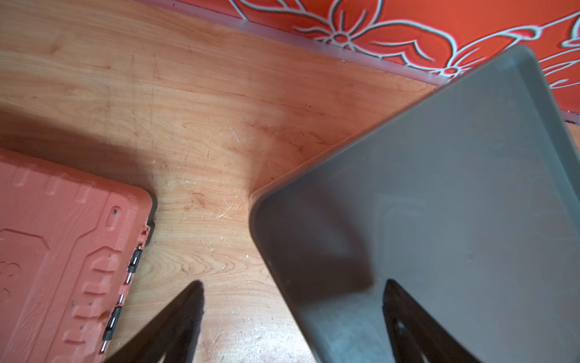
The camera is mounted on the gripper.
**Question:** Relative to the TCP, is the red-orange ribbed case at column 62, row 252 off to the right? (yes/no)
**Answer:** No

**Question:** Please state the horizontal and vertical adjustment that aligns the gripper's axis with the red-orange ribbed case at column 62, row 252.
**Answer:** 22.2 centimeters to the left, 6.1 centimeters down

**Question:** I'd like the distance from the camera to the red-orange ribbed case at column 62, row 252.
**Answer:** 19.5 centimeters

